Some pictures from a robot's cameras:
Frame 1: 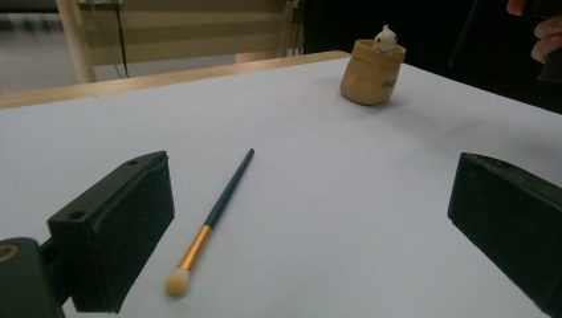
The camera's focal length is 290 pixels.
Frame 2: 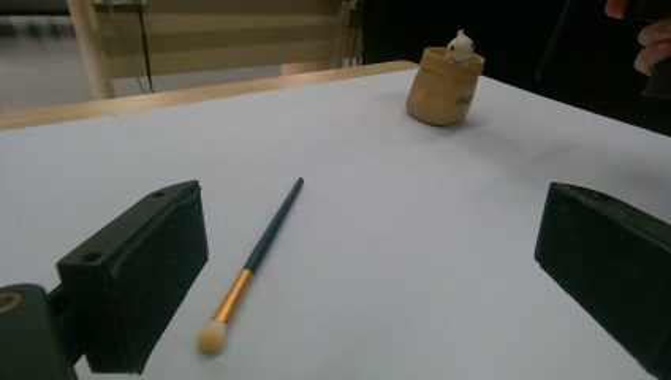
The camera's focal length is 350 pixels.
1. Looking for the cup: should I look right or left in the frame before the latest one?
Right
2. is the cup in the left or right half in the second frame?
Right
